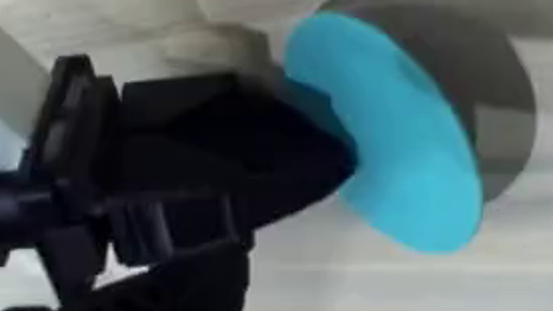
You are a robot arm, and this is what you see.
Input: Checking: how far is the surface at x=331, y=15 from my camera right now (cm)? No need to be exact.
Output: 30 centimeters.
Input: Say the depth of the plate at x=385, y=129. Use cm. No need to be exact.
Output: 31 centimeters.
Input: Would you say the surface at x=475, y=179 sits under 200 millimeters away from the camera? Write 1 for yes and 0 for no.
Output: 0
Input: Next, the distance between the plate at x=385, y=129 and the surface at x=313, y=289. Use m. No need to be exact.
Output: 0.14 meters.
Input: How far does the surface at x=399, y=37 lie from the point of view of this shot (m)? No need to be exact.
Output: 0.31 meters.
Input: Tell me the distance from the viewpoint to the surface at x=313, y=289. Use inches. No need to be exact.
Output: 17 inches.
